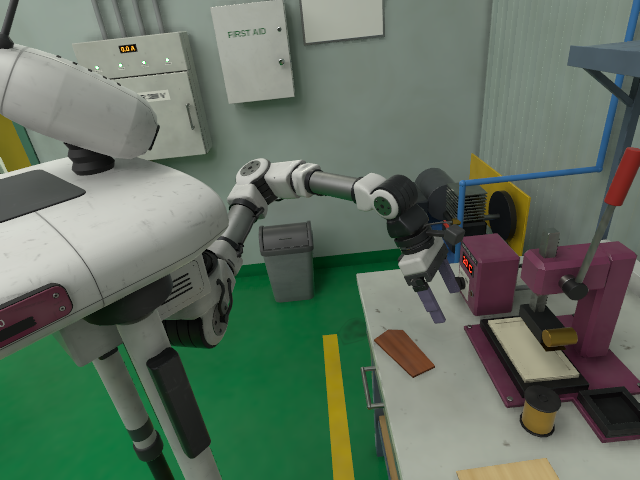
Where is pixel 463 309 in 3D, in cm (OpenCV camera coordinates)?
(37.9, 18.3, 108.6)

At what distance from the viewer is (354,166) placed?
8.464ft

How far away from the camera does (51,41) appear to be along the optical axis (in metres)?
2.181

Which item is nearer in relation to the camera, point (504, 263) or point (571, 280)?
point (571, 280)

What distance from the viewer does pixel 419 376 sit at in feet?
2.963

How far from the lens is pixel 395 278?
4.074 ft

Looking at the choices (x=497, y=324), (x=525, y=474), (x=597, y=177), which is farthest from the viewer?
(x=597, y=177)

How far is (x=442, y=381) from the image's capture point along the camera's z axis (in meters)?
0.885

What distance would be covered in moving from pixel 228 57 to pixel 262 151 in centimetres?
57.2

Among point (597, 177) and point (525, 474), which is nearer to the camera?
point (525, 474)

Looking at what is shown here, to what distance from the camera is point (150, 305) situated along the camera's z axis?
448 mm

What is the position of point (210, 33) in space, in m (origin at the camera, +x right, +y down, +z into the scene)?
(-0.585, -1.103, 2.197)

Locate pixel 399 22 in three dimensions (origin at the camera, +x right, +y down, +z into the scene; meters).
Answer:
(0.428, -1.170, 2.213)

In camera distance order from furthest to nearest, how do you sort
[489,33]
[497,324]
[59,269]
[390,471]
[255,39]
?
[489,33] > [255,39] > [390,471] > [497,324] > [59,269]

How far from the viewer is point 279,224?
2745mm

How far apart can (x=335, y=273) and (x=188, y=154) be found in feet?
4.041

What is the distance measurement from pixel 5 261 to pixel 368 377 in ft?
6.055

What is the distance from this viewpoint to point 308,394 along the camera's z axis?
195.4cm

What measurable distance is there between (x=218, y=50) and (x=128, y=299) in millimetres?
1989

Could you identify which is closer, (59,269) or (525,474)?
(59,269)

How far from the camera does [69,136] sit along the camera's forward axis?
1.521 ft

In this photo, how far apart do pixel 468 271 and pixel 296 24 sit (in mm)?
1754

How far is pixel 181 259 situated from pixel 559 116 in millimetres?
1789
